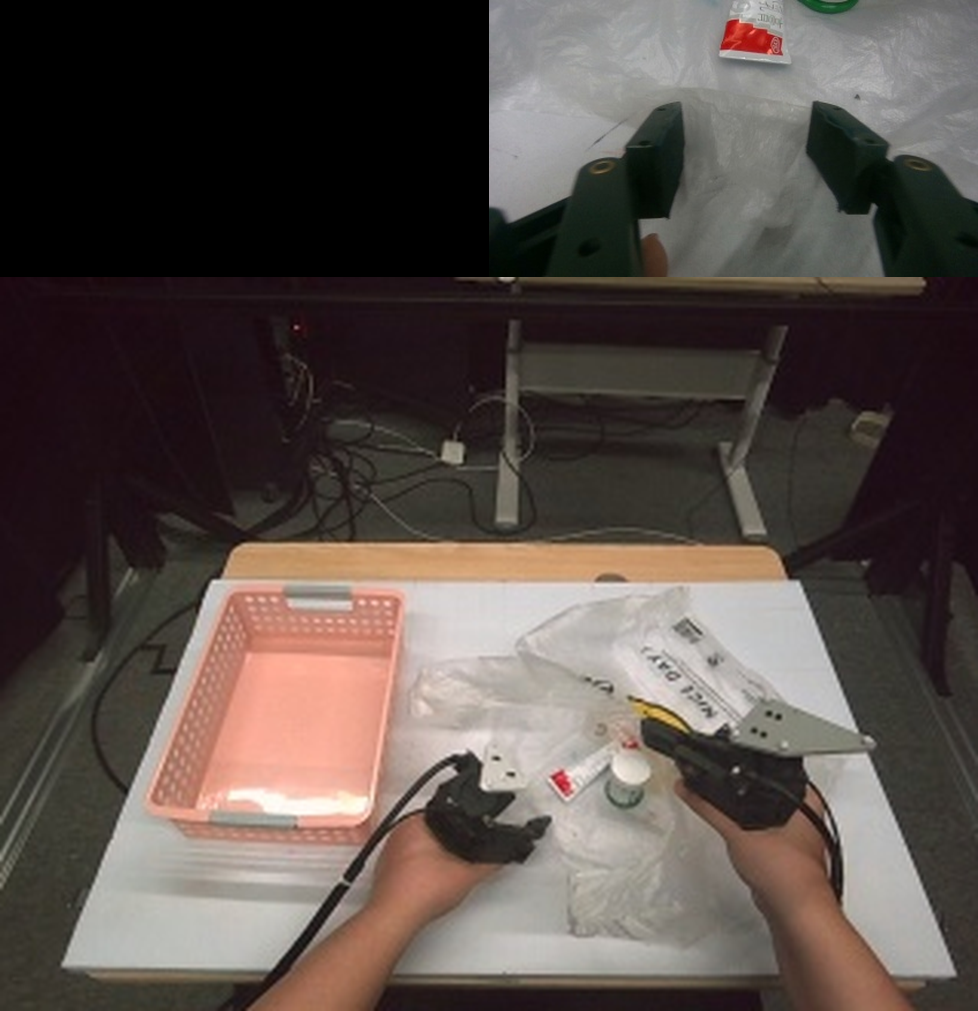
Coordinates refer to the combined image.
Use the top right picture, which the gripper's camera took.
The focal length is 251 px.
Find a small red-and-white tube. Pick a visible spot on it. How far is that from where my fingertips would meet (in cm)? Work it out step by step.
Where the fingertips would meet: at (744, 127), depth ≈ 10.8 cm
Small red-and-white tube: at (754, 35), depth ≈ 11.6 cm
Forward = object depth − fingertip depth = 11.6 − 10.8 = 0.8 cm
Right of the fingertips ≈ 0.5 cm
Down from the fingertips ≈ -4.4 cm
Distance = √(forward² + right² + down²) = √(0.8² + 0.5² + (-4.4)²) = 4.5 cm
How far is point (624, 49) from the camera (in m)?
0.12
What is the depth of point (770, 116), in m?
0.11
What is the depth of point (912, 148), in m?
0.11
